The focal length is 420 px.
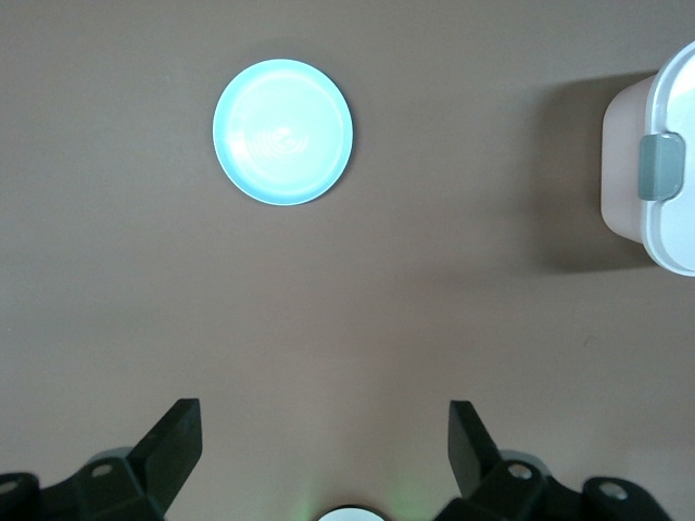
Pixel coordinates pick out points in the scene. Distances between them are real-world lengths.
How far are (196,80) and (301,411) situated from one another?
0.504 meters

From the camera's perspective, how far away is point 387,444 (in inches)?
26.30

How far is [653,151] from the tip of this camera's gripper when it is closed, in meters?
0.435

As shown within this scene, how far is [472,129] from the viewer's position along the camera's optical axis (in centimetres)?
55.9

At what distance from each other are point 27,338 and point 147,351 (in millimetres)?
189

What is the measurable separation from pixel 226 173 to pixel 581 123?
47.7 centimetres

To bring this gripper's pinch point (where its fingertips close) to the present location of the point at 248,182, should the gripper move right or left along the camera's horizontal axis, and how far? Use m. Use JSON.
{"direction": "left", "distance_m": 0.131}

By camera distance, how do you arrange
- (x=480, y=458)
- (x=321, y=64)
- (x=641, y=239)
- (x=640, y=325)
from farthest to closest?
(x=640, y=325) → (x=321, y=64) → (x=641, y=239) → (x=480, y=458)

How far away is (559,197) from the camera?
574 mm

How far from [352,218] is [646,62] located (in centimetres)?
42.7

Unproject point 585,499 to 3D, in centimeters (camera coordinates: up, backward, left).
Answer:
(-5.5, -9.8, -5.5)

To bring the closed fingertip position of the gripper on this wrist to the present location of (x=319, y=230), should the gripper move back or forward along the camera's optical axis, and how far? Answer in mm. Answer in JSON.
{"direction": "forward", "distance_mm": 432}

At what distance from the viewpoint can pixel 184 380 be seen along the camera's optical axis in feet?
2.149

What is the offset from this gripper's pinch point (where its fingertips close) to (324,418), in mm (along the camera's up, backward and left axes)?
(-179, -497, 32)

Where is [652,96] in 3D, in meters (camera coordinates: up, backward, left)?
(0.167, -0.411, -0.297)

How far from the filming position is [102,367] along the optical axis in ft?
2.149

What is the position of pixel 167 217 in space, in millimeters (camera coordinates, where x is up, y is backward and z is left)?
(68, -600, 262)

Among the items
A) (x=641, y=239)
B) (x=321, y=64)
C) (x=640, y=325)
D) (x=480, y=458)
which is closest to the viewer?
(x=480, y=458)

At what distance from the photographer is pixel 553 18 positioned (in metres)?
0.526

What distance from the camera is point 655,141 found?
0.410 metres

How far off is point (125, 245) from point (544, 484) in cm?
63.9

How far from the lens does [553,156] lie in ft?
1.848

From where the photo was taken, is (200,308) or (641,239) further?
(200,308)

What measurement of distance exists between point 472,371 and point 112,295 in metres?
0.555

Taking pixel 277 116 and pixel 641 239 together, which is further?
pixel 277 116

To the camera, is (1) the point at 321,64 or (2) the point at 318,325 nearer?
(1) the point at 321,64

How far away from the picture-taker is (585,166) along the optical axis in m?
0.565
